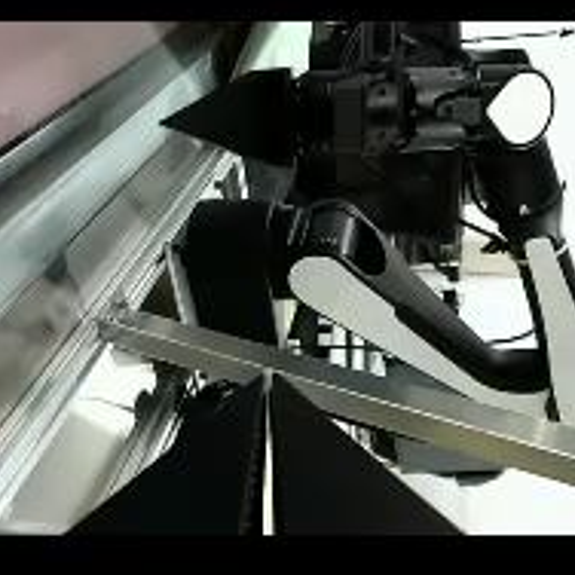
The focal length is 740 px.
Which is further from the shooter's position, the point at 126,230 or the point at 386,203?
the point at 386,203

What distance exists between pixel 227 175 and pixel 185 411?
275mm

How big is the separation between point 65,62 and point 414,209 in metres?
1.191

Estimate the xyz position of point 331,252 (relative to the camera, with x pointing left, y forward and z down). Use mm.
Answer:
(-36, 605, -29)

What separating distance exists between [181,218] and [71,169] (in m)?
0.152

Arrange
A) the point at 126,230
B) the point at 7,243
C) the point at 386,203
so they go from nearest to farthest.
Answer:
the point at 7,243 → the point at 126,230 → the point at 386,203

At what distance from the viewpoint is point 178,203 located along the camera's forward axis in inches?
25.12

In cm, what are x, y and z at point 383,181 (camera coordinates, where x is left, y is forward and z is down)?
(-20.7, 159.0, -22.7)

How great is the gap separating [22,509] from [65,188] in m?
0.197

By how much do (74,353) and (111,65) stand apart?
0.214 meters

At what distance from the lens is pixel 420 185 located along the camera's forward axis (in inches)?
61.52

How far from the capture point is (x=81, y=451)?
1.539 feet

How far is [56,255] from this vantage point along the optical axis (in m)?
0.452

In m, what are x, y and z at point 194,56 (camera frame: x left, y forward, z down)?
(0.089, 0.696, -0.220)

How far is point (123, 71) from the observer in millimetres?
550

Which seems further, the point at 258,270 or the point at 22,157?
the point at 258,270

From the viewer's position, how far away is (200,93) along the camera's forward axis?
71.5 centimetres

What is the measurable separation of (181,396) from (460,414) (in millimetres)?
307

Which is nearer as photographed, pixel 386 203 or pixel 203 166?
pixel 203 166

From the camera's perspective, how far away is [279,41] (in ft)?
2.588

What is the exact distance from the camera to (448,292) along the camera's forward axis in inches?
124.21

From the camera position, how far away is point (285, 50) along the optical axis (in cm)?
81.2

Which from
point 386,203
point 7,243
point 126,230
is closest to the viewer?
point 7,243
